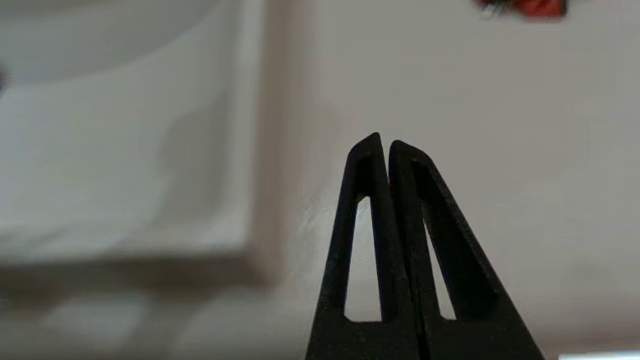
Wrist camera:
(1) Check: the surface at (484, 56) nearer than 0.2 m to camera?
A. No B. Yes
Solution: A.
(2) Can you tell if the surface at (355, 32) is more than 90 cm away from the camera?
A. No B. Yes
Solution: A.
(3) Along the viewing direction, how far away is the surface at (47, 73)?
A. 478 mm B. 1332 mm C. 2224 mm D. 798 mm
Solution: A.
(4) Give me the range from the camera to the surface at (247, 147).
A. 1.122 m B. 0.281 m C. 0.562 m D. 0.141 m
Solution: B.
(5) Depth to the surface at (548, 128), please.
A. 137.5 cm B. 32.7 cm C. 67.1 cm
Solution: B.
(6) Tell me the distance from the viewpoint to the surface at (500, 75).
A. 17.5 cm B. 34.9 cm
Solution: B.
